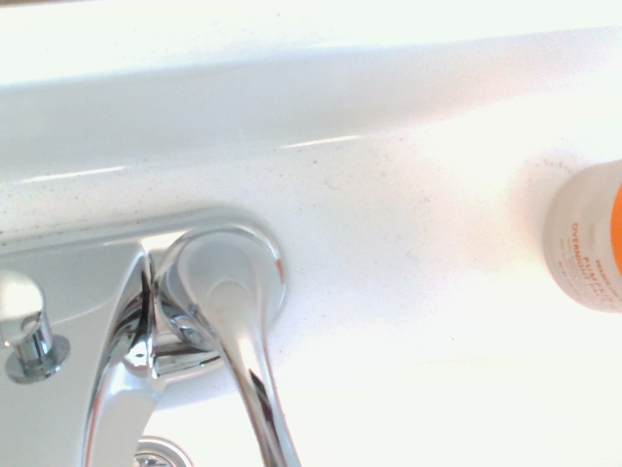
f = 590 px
Query: distance camera pixel (560, 305)
Tell me briefly.
Result: Around 7.6 in.
Query: Along the viewing direction, how far away is pixel (403, 326)? Tell me briefly.
Result: Approximately 7.1 in.
Query: How distant is pixel (403, 326) from pixel (470, 200)? Tell me briefly.
Result: approx 1.8 in
Query: What's the 3D distance pixel (105, 226) to pixel (461, 134)? Tell me briefly.
Result: roughly 4.4 in
Query: What depth does the camera see pixel (348, 403) at? Tell me briefly.
Result: Close to 7.0 in.
Query: Pixel (470, 200) — depth? Tell me briefly.
Result: 7.4 in.
